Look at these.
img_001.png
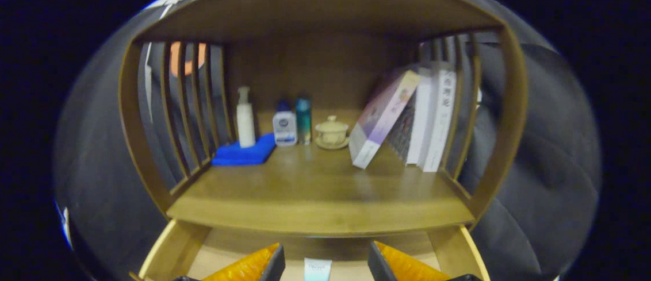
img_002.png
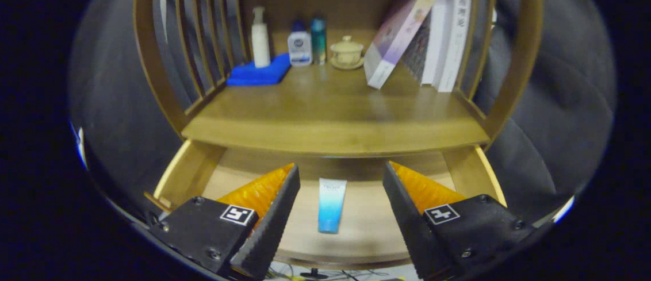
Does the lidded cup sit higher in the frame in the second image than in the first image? yes
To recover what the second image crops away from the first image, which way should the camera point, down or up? up
